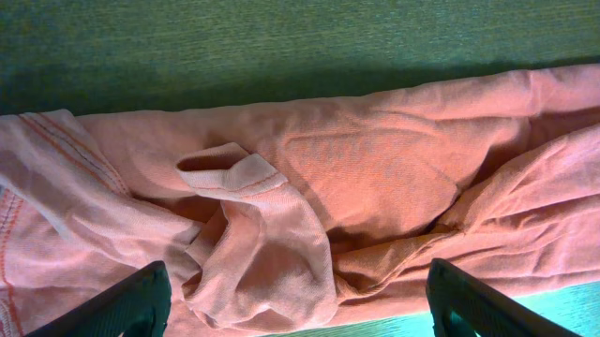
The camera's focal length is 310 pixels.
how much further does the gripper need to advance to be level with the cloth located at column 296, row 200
4.9cm
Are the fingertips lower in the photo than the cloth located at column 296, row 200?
yes
